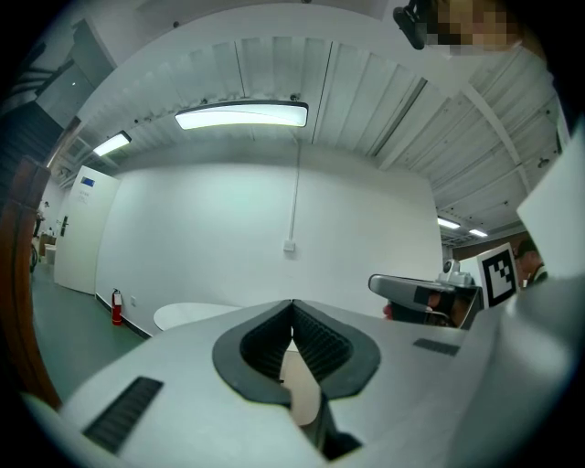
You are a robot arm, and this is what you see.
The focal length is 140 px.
Question: From this vantage point, how far off is the spot at pixel (196, 311)? Roughly is fine. Reply in plain English.
Answer: Somewhere near 0.8m.

Question: From this vantage point, how far off is the spot at pixel (358, 156)? Roughly is fine. Reply in plain English.
Answer: Somewhere near 1.5m.

Question: From this vantage point, how far off is the spot at pixel (182, 237)? Roughly is fine. Reply in plain English.
Answer: Somewhere near 1.2m.

Question: From this vantage point, how far off is the spot at pixel (416, 283)? Roughly is fine. Reply in plain English.
Answer: Somewhere near 0.1m.

Question: From this vantage point, how far off is the spot at pixel (172, 164)? Roughly is fine. Reply in plain English.
Answer: Somewhere near 1.4m.

